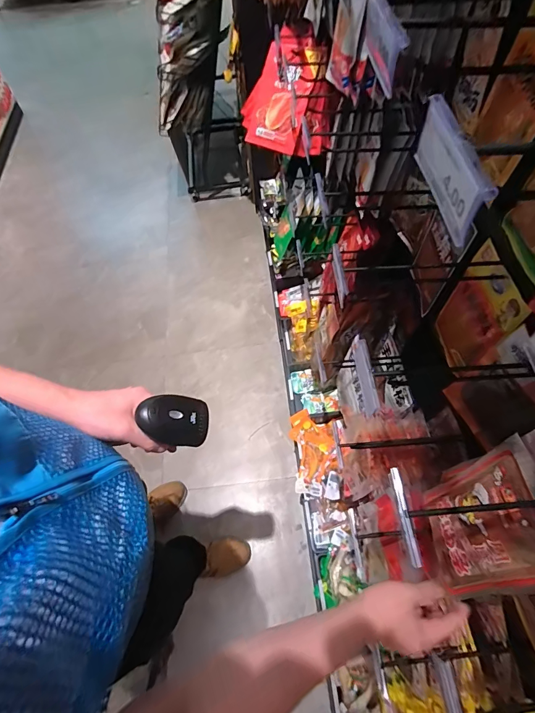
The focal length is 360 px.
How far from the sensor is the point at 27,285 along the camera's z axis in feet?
6.589

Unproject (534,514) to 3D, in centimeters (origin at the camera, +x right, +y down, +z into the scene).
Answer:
(33.8, 20.0, 45.1)

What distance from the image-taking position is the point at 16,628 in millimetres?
182

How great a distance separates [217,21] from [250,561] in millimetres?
2162

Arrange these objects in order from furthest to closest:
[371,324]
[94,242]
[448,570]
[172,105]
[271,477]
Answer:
[94,242], [172,105], [271,477], [371,324], [448,570]

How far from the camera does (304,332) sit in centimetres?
141.3

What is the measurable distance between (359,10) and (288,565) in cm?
147.3

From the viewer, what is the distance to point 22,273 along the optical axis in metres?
2.064

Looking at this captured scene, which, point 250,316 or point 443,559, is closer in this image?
point 443,559

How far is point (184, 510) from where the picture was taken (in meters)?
1.344

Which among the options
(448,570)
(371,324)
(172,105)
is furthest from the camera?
(172,105)

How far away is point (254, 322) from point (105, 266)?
1009mm

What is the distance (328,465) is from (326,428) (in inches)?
5.43

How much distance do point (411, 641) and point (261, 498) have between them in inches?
37.85

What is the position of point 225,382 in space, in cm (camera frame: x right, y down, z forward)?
(-18.7, 11.8, 159.8)

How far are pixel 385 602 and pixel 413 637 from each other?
45mm

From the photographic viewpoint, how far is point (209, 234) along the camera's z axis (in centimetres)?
207.4

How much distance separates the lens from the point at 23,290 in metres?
1.987

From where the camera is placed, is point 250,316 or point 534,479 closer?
point 534,479

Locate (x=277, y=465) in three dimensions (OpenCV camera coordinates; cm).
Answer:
(4.0, 43.1, 141.1)

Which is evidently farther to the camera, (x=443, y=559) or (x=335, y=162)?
(x=335, y=162)

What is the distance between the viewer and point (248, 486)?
137.5cm

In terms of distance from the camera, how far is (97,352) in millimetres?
1692
